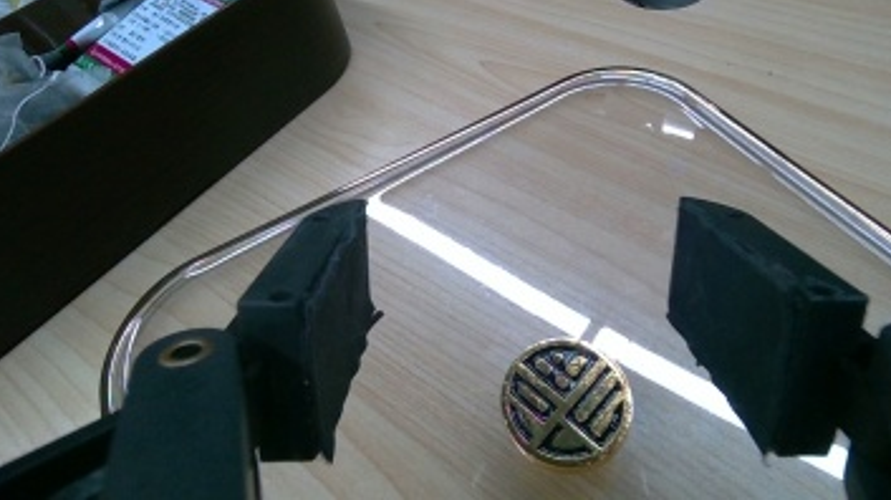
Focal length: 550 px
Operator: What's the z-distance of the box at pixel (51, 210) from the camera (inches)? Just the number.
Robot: 7.6
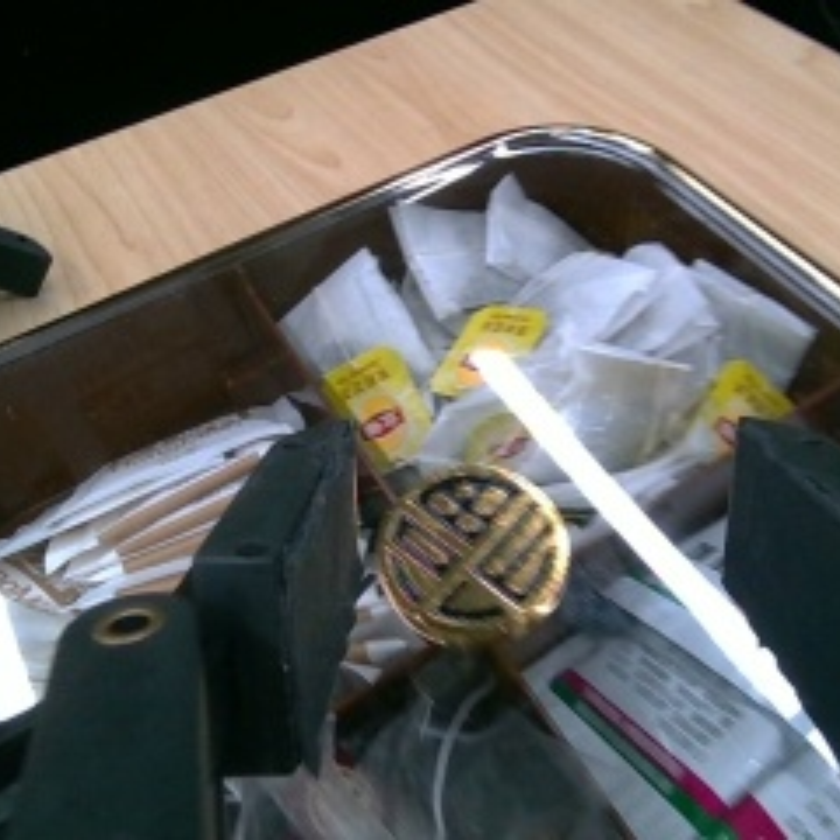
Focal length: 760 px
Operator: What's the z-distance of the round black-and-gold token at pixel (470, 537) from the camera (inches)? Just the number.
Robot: 5.1
